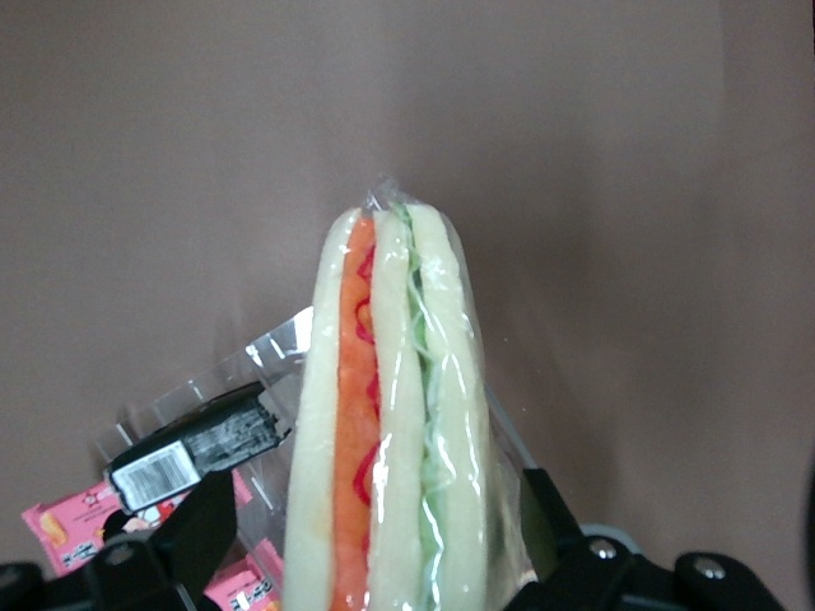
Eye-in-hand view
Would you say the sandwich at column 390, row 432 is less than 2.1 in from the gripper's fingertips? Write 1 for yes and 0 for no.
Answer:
1
